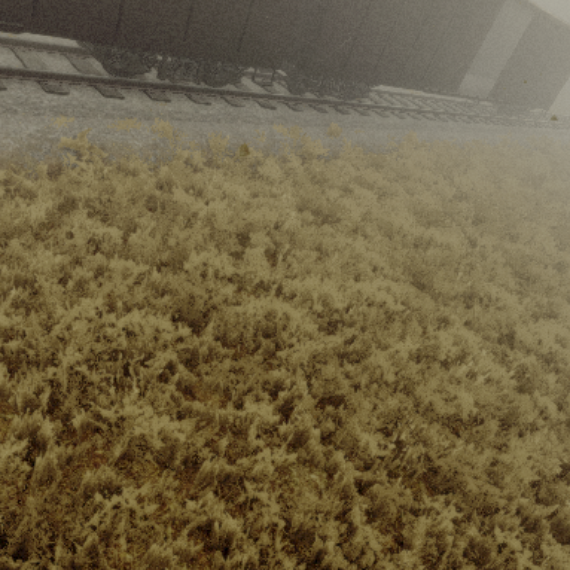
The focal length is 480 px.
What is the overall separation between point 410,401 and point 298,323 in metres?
1.72

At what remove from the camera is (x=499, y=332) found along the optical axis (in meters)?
8.22

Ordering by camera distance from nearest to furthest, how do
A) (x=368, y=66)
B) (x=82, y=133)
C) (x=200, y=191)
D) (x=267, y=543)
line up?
(x=267, y=543) → (x=82, y=133) → (x=200, y=191) → (x=368, y=66)

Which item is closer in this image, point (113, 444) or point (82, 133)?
point (113, 444)

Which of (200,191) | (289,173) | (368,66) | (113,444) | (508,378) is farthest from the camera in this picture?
(368,66)

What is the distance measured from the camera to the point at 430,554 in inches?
198

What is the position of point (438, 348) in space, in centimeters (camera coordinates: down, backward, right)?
(91, -704, 227)

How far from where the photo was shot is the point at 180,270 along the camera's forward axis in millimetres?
6750

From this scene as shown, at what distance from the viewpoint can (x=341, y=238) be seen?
8.44m

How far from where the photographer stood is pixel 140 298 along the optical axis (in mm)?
5457

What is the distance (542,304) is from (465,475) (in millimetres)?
5704

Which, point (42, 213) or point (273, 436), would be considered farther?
point (42, 213)

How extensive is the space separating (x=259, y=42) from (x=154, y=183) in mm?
4353

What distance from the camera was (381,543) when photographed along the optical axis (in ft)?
15.2

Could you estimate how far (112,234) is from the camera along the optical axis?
666 centimetres

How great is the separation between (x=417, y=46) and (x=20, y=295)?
12.9m

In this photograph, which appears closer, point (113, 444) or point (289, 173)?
point (113, 444)

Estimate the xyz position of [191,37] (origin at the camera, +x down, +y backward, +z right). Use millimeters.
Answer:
(-4838, -8951, -1815)

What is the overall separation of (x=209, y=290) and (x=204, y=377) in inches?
56.9

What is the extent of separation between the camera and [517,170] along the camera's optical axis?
16116 mm

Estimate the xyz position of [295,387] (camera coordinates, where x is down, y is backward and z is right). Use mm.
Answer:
(1167, -5690, 138)

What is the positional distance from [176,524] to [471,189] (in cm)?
1271

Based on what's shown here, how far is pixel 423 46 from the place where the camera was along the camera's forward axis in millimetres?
13634
